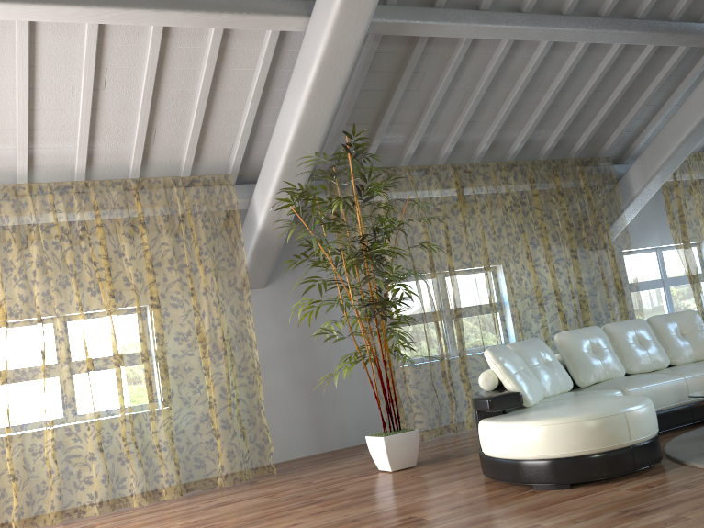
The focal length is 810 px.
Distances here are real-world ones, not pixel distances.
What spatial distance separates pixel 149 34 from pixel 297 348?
135 inches

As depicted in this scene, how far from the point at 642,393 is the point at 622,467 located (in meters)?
1.30

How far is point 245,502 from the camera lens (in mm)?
5628

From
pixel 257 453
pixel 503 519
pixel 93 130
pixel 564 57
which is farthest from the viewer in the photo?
pixel 257 453

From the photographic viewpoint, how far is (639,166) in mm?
8794

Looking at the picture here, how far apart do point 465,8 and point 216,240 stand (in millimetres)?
7304

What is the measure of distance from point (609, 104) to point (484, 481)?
477 cm

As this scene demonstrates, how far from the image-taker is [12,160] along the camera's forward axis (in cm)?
627

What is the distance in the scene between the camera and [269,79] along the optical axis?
6.44 m

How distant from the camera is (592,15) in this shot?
7.06 meters

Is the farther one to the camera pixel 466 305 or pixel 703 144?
pixel 466 305

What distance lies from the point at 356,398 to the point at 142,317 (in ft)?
18.3

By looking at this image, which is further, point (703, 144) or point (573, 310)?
point (573, 310)

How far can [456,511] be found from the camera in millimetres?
4204

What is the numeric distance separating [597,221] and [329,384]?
11331 mm

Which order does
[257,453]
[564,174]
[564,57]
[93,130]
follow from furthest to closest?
[564,174], [257,453], [564,57], [93,130]

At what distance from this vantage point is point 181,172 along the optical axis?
6930mm

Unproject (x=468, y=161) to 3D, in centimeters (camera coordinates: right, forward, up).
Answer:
(120, 829, 105)

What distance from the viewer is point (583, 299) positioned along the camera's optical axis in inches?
632

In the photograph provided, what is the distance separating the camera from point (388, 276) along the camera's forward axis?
5.78 m

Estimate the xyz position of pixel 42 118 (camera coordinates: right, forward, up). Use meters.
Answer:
(-2.27, 6.03, 1.06)

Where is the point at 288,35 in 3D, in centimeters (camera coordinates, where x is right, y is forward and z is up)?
(-48, 613, 172)

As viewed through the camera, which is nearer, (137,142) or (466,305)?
(137,142)
